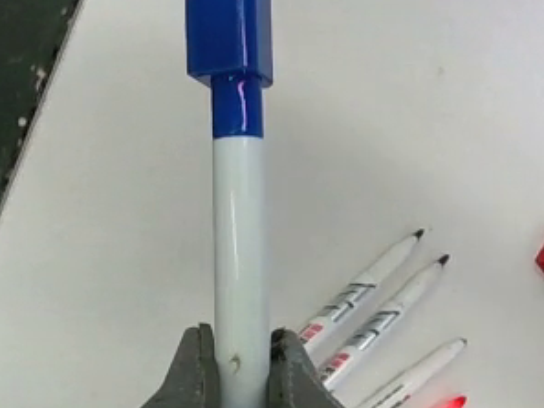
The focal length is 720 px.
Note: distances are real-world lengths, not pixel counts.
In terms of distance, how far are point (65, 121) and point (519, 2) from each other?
8.64 inches

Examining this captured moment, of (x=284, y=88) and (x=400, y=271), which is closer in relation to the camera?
(x=284, y=88)

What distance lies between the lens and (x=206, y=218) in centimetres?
27.4

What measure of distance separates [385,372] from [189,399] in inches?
8.68

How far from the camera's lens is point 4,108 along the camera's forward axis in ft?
0.816

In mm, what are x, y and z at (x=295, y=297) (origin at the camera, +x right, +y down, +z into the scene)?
(10, 38, 289)

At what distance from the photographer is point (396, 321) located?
0.303m

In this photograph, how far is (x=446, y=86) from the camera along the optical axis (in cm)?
32.4

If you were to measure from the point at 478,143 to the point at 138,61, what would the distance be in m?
0.161

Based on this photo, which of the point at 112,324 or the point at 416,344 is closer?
the point at 112,324

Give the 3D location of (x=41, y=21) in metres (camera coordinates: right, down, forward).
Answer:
(-0.081, -0.064, 0.253)

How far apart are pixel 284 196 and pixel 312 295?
0.042 m

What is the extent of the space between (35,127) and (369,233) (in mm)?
141

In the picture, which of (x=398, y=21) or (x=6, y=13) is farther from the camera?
(x=398, y=21)

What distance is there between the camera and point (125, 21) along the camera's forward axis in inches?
10.30

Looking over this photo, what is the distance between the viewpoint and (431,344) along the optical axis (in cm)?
31.9

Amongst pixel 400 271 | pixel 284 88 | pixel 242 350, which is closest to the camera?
pixel 242 350

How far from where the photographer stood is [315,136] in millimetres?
295

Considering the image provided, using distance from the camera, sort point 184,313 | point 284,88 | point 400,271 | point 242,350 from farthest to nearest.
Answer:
point 400,271
point 284,88
point 184,313
point 242,350

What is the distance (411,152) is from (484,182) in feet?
0.142

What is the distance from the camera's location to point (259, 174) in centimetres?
12.1

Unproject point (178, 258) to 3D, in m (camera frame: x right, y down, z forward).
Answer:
(-0.035, 0.021, 0.269)

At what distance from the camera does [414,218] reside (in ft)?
1.037
